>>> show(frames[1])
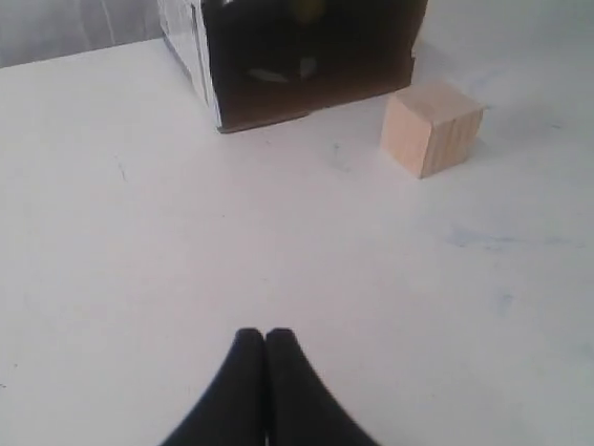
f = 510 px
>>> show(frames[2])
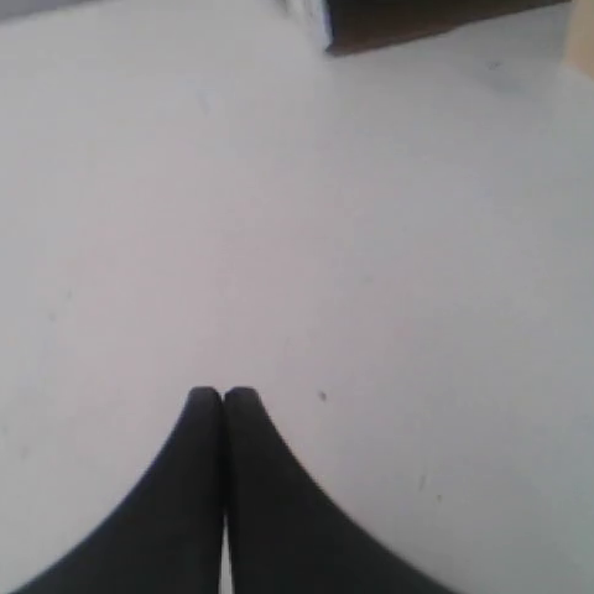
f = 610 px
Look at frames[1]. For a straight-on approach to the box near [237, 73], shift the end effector 2.1 centimeters left and 3.6 centimeters up.
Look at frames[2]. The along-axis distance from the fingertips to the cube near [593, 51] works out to 33.7 centimeters.
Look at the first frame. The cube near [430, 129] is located 38.1 centimeters from the end effector's fingertips.
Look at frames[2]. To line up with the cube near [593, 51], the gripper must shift right.
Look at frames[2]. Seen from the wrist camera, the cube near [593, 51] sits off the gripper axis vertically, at 6.4 centimeters up.
